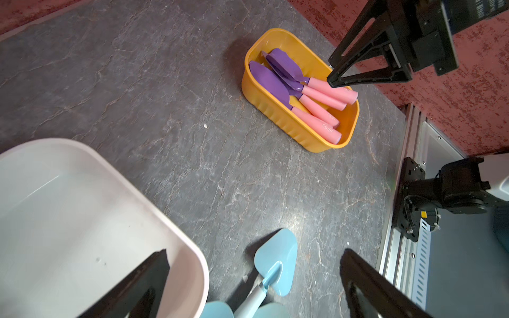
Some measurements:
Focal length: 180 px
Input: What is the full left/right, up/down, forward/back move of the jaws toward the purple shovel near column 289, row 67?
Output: 3.2 in to the right, then 3.0 in up, then 14.7 in forward
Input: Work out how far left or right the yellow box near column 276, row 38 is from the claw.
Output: 2.0 in to the right
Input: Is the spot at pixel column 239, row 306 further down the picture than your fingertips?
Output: yes
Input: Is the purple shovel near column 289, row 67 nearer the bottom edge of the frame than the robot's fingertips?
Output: no
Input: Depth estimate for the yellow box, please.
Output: 14.7 in
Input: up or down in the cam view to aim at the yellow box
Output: up
